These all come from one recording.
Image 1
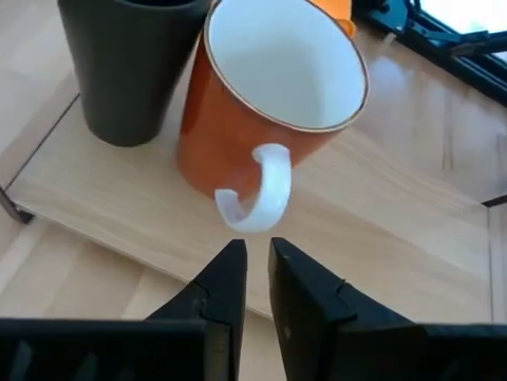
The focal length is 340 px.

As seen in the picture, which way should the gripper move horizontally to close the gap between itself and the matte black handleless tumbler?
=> Left
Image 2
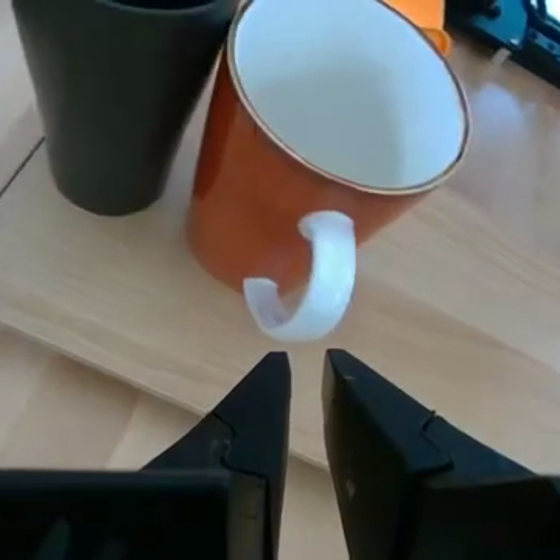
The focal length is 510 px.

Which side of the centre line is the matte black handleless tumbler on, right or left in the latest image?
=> Left
